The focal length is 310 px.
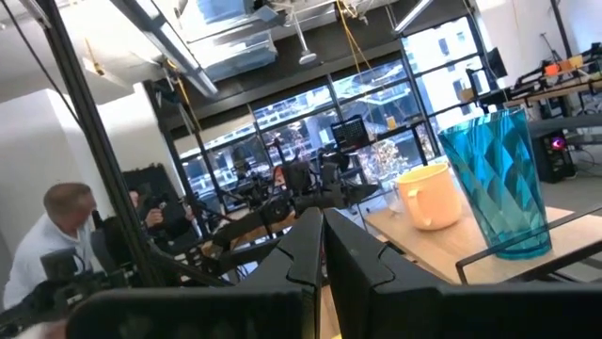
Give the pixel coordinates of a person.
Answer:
(65, 234)

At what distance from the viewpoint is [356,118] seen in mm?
4496

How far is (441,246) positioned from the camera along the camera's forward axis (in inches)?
16.96

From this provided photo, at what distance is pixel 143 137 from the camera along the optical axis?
12.007 feet

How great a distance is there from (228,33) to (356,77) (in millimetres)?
1917

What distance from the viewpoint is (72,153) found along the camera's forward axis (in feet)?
10.935

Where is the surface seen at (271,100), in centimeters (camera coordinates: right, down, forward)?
(-42.0, -99.9, 449.6)

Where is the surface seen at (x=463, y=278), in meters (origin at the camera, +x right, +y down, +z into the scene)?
(0.169, 0.114, 0.316)

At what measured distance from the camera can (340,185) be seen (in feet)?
2.502

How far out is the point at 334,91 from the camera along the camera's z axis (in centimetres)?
451.2

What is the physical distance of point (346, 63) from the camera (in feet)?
14.735

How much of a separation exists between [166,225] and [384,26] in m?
4.064

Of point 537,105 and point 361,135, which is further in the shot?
point 361,135

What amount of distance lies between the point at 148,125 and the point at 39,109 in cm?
106.6

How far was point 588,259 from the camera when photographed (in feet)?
1.039

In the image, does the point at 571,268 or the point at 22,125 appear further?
the point at 22,125

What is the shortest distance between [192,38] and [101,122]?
311.8cm

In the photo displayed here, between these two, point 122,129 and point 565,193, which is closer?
point 565,193
